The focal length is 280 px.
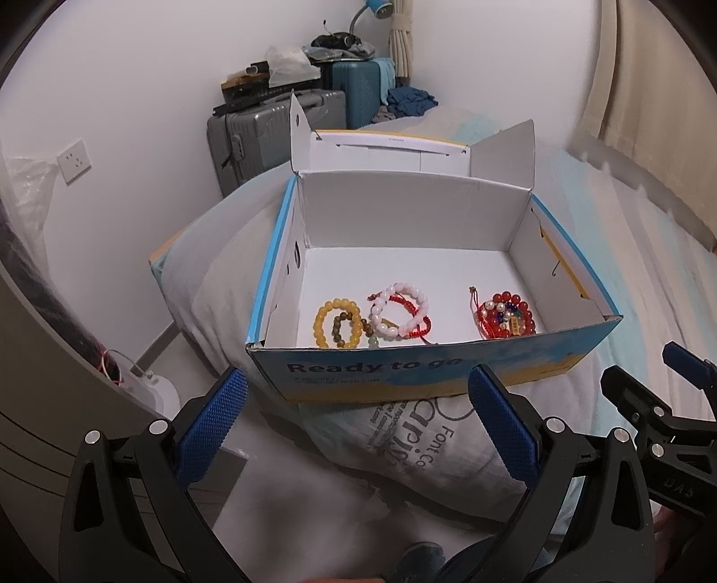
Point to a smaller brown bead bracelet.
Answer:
(347, 330)

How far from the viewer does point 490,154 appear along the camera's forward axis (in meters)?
0.428

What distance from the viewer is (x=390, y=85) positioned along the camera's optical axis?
0.954 meters

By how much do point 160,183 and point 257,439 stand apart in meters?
0.832

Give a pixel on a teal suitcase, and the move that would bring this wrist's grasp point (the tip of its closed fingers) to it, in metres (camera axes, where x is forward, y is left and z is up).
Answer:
(358, 90), offset (0.693, -0.009, 0.797)

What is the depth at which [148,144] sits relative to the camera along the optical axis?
1.736 feet

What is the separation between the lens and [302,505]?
58.8 cm

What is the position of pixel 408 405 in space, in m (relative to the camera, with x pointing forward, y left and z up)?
(0.262, -0.052, -0.113)

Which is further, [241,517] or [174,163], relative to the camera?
[174,163]

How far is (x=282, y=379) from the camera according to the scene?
0.194m

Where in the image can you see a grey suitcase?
[251,139]

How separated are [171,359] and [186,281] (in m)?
0.677

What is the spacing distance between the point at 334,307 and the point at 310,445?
58.6 centimetres

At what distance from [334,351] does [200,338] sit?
0.983 feet

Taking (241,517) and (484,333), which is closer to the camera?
(484,333)

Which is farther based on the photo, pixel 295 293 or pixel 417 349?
pixel 295 293

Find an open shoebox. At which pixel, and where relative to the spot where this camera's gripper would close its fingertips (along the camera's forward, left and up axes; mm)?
[416, 215], offset (224, -82, 141)

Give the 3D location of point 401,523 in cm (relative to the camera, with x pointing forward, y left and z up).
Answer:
(54.9, -12.1, -61.8)

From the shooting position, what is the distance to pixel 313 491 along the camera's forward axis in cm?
61.8

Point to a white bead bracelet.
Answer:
(401, 314)

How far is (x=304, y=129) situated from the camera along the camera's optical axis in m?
0.390

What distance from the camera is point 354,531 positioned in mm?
540
